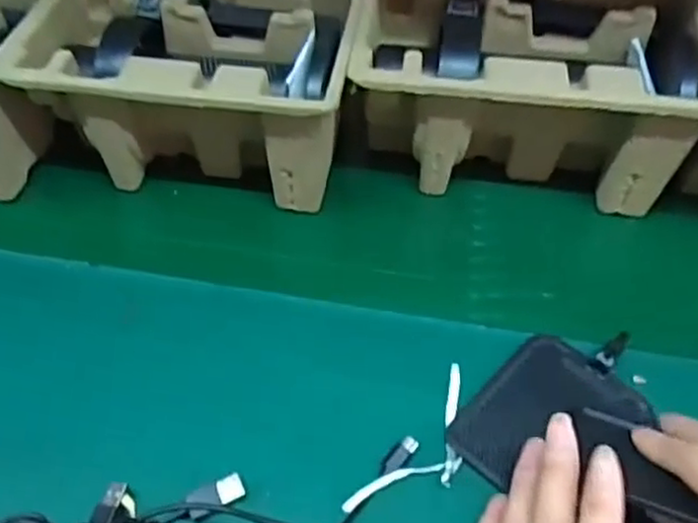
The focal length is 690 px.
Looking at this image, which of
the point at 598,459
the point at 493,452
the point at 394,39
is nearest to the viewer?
the point at 598,459

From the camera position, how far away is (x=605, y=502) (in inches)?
11.92

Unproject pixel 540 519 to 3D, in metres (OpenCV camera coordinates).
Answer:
(0.084, 0.115, 0.319)

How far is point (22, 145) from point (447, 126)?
0.310 m

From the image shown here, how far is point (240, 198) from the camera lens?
21.71 inches

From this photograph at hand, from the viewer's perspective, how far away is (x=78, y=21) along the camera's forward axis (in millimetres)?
505

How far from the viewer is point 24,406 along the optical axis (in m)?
0.411

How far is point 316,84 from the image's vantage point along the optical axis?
445mm

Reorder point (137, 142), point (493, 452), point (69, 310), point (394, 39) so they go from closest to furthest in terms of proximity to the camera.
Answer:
point (493, 452) → point (69, 310) → point (137, 142) → point (394, 39)

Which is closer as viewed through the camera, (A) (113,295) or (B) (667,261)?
(A) (113,295)

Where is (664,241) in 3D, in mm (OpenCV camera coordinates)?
(219, -14, 506)

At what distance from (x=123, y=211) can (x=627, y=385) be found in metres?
0.376

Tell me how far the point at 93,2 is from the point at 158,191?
153 mm

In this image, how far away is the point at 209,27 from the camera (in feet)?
1.638

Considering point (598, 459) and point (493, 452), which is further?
point (493, 452)

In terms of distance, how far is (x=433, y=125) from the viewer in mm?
469

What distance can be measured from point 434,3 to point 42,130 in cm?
31.3

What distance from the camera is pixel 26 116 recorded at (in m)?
0.497

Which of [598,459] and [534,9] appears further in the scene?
[534,9]

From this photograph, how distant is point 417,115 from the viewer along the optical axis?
0.467m

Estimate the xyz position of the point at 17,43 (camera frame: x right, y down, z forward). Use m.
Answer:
(-0.225, -0.148, 0.451)

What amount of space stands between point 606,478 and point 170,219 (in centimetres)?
37.3

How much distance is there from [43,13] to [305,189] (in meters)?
0.223
